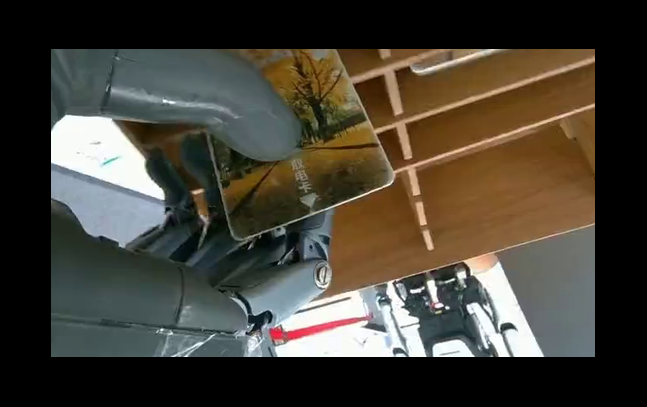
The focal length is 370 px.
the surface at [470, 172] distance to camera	256 millimeters.
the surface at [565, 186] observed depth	235 millimeters.
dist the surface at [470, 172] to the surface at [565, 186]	55 millimeters.
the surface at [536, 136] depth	252 millimeters.
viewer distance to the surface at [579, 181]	234 millimeters.
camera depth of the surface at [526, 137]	253 millimeters.
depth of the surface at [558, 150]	244 millimeters.
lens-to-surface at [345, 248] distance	263 millimeters.
